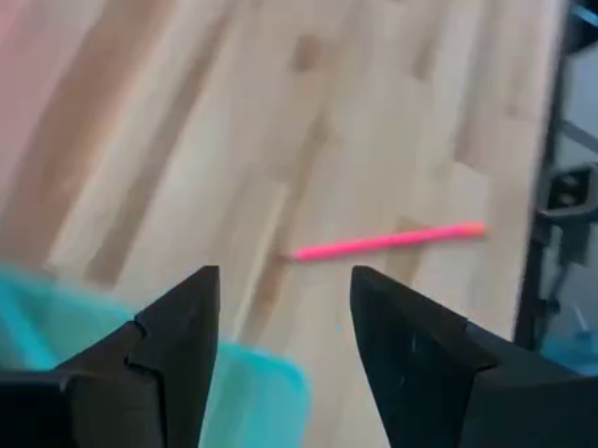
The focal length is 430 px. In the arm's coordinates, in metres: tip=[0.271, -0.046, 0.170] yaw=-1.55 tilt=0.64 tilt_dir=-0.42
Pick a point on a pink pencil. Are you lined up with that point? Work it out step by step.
Pink pencil: at (470, 229)
Going straight down, the gripper lands at: (183, 302)
Gap right in the picture ≈ 0.239 m
Gap up in the picture ≈ 0.061 m
Picture right, in the arm's axes = (cos(yaw), sin(yaw)) = (cos(-1.55), sin(-1.55)) = (0.021, -1.000)
Picture up, in the arm's axes = (-sin(yaw), cos(yaw)) = (1.000, 0.021)
Move = gap right × picture right + gap up × picture up = 0.239 × (0.021, -1.000) + 0.061 × (1.000, 0.021) = (0.066, -0.238) m
Goal = tip + move = (0.271, -0.046) + (0.066, -0.238) = (0.337, -0.284) m
Distance to move = √(0.066² + (-0.238)²) = 0.247 m
Lined up (within 0.02 m)? 0.247 ≥ 0.02, so no
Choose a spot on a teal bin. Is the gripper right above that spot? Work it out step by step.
Teal bin: at (33, 321)
Going straight down, the gripper lands at: (183, 302)
Gap right in the picture ≈ -0.089 m
Gap up in the picture ≈ -0.012 m
Picture right, in the arm's axes = (cos(yaw), sin(yaw)) = (cos(-1.55), sin(-1.55)) = (0.021, -1.000)
Picture up, in the arm's axes = (-sin(yaw), cos(yaw)) = (1.000, 0.021)
Move = gap right × picture right + gap up × picture up = -0.089 × (0.021, -1.000) + (-0.012) × (1.000, 0.021) = (-0.014, 0.089) m
Goal = tip + move = (0.271, -0.046) + (-0.014, 0.089) = (0.257, 0.043) m
Distance to move = √((-0.014)² + 0.089²) = 0.090 m
Lined up (within 0.02 m)? 0.090 ≥ 0.02, so no
